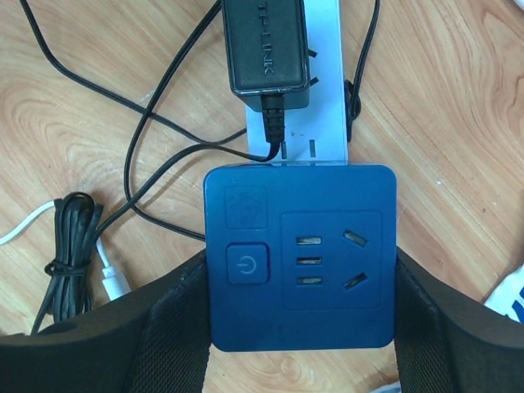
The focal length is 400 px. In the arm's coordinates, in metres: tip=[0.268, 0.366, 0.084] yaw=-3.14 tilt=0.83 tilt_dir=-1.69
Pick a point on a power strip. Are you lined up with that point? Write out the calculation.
Power strip: pixel (300, 220)
Spot straight below the gripper: (304, 254)
Offset right in the picture ≈ -0.004 m
Offset up in the picture ≈ 0.016 m
Picture right, in the arm's axes = (cos(yaw), sin(yaw)) = (cos(-3.14), sin(-3.14)) = (-1.000, -0.002)
Picture up, in the arm's axes = (-sin(yaw), cos(yaw)) = (0.002, -1.000)
Move = offset right × picture right + offset up × picture up = -0.004 × (-1.000, -0.002) + 0.016 × (0.002, -1.000) = (0.004, -0.016) m
New position = tip + move = (0.268, 0.366) + (0.004, -0.016) = (0.272, 0.350) m
Length of the move = √(0.004² + (-0.016)²) = 0.016 m
Lined up (within 0.02 m)? 0.016 < 0.02, so yes
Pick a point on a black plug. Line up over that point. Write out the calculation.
Black plug: pixel (262, 4)
Spot straight below the gripper: (304, 254)
Offset right in the picture ≈ -0.015 m
Offset up in the picture ≈ 0.082 m
Picture right, in the arm's axes = (cos(yaw), sin(yaw)) = (cos(-3.14), sin(-3.14)) = (-1.000, -0.002)
Picture up, in the arm's axes = (-sin(yaw), cos(yaw)) = (0.002, -1.000)
Move = offset right × picture right + offset up × picture up = -0.015 × (-1.000, -0.002) + 0.082 × (0.002, -1.000) = (0.015, -0.082) m
New position = tip + move = (0.268, 0.366) + (0.015, -0.082) = (0.283, 0.284) m
Length of the move = √(0.015² + (-0.082)²) = 0.083 m
Lined up before moving (within 0.02 m)? 0.083 ≥ 0.02, so no
